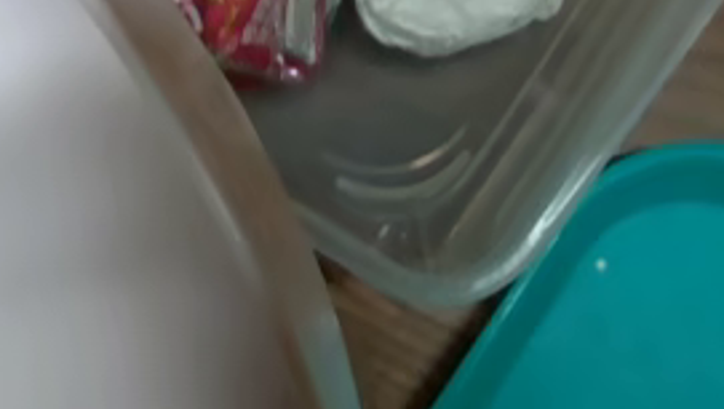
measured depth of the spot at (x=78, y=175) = 97 mm
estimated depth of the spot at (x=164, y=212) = 93 mm
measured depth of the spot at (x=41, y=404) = 107 mm
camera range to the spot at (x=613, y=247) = 249 mm
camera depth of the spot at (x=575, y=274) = 249 mm
